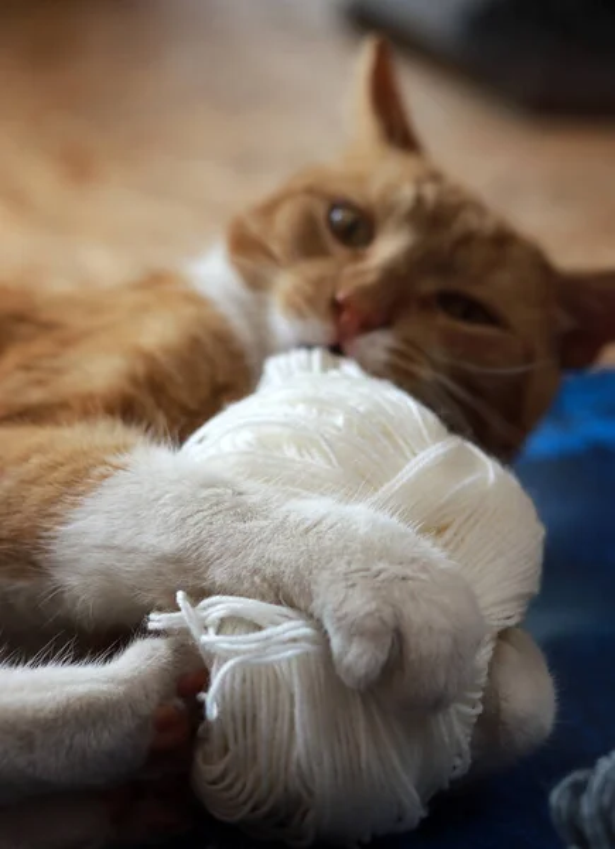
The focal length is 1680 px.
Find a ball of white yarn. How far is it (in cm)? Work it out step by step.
Position in the image: (284, 657)
Opposite edges: (301, 844), (382, 381)
Span in the image = √((382 - 301)² + (844 - 381)²) = 470 px
Real span ≈ 12.0 cm
Distance = focal length × real span / span in the image = 1680 × 12.0 / 470 = 42.9 cm
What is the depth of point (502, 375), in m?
0.61
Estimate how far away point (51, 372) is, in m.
0.57
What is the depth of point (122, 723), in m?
0.42
